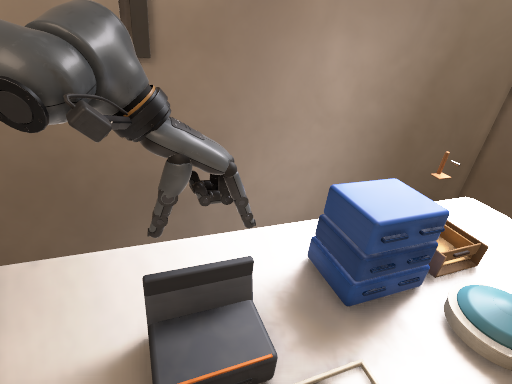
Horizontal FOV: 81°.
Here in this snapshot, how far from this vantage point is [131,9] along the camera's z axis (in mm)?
902

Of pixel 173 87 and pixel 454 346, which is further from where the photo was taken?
pixel 173 87

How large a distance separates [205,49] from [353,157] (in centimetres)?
89.8

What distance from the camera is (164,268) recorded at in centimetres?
55.6

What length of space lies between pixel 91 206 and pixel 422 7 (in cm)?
158.6

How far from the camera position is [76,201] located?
44.89 inches

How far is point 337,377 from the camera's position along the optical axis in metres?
0.403

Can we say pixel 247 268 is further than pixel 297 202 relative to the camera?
No

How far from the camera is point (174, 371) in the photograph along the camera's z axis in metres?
0.345

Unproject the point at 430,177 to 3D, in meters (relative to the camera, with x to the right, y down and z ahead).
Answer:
(1.078, -0.090, 1.861)

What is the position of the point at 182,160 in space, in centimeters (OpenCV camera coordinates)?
(-7.8, -3.3, 32.0)

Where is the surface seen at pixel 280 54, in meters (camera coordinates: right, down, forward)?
(0.094, -0.526, 1.151)

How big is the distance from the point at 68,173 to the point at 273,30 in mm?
904

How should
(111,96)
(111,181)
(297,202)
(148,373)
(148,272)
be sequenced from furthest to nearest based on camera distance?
1. (297,202)
2. (111,181)
3. (148,272)
4. (148,373)
5. (111,96)

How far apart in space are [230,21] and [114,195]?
2.541 feet

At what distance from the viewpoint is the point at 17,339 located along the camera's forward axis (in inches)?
16.26

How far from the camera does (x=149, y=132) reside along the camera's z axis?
30.4 cm

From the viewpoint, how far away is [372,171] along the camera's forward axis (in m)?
1.647

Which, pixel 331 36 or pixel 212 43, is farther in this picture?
pixel 331 36

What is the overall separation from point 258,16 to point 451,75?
108.0 centimetres

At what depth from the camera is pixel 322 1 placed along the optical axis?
3.651 ft

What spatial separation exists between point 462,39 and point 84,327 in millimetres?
1833

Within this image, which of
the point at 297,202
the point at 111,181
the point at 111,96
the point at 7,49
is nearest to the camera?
the point at 7,49
